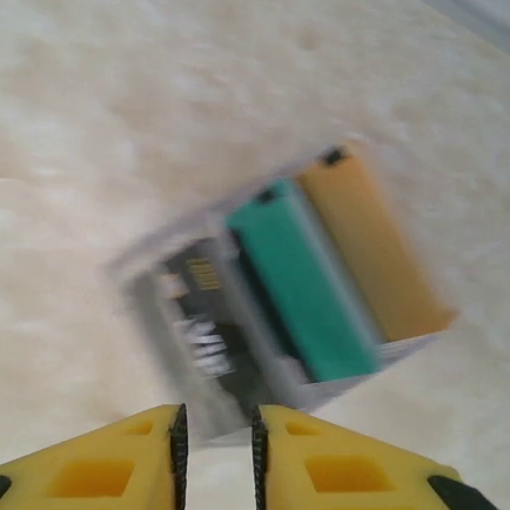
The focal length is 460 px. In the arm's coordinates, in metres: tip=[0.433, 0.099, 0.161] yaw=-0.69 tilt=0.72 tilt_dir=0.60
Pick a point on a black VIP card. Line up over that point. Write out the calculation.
Black VIP card: pixel (214, 333)
Spot straight below the gripper: (149, 391)
Offset right in the image ≈ 0.025 m
Offset up in the image ≈ 0.027 m
Image right, in the arm's axes = (cos(yaw), sin(yaw)) = (cos(-0.69), sin(-0.69)) = (0.771, -0.637)
Image up, in the arm's axes = (-sin(yaw), cos(yaw)) = (0.637, 0.771)
Move = offset right × image right + offset up × image up = 0.025 × (0.771, -0.637) + 0.027 × (0.637, 0.771) = (0.036, 0.005) m
Goal = tip + move = (0.433, 0.099) + (0.036, 0.005) = (0.469, 0.104) m
Length of the move = √(0.036² + 0.005²) = 0.036 m
Lined up before moving (within 0.02 m)? 0.036 ≥ 0.02, so no
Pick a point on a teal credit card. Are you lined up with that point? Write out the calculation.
Teal credit card: pixel (327, 321)
Spot straight below the gripper: (149, 391)
Offset right in the image ≈ 0.071 m
Offset up in the image ≈ 0.032 m
Image right, in the arm's axes = (cos(yaw), sin(yaw)) = (cos(-0.69), sin(-0.69)) = (0.771, -0.637)
Image up, in the arm's axes = (-sin(yaw), cos(yaw)) = (0.637, 0.771)
Move = offset right × image right + offset up × image up = 0.071 × (0.771, -0.637) + 0.032 × (0.637, 0.771) = (0.075, -0.021) m
Goal = tip + move = (0.433, 0.099) + (0.075, -0.021) = (0.508, 0.078) m
Length of the move = √(0.075² + (-0.021)²) = 0.078 m
Lined up (within 0.02 m)? 0.078 ≥ 0.02, so no
